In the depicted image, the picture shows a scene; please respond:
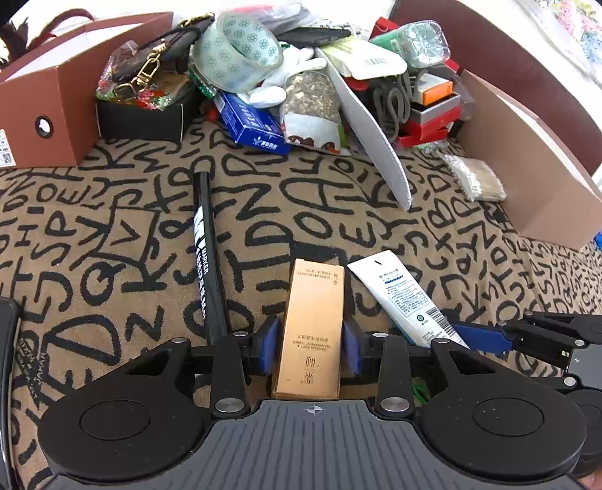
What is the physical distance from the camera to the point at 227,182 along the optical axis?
0.22m

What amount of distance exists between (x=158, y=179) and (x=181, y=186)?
2.4 cm

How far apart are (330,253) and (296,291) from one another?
67 millimetres

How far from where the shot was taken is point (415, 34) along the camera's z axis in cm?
22.1

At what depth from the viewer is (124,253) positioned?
6.39 inches

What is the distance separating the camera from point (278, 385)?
0.11 m

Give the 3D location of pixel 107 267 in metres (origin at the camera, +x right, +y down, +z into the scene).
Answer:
(-0.138, 0.008, 0.153)

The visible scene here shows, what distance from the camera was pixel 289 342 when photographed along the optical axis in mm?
127

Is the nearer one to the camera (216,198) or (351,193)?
(216,198)

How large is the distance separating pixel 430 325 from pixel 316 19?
0.43m

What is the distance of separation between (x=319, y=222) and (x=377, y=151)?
0.10m

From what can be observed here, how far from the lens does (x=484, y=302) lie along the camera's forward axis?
22.2 cm

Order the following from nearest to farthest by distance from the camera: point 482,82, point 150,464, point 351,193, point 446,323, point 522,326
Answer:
point 150,464 → point 522,326 → point 446,323 → point 351,193 → point 482,82

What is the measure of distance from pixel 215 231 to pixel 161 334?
7.7 cm

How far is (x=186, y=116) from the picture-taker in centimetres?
23.6

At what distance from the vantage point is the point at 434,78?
302mm

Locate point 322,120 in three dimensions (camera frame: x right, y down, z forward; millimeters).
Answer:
(11, -132, 254)

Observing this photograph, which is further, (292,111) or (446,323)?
(292,111)

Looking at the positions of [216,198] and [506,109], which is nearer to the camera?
[216,198]

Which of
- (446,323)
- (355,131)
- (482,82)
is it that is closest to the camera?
(446,323)

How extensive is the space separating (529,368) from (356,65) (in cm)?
33.3

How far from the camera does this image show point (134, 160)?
0.705 ft

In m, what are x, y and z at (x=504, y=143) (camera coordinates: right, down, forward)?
(0.284, -0.165, 0.318)
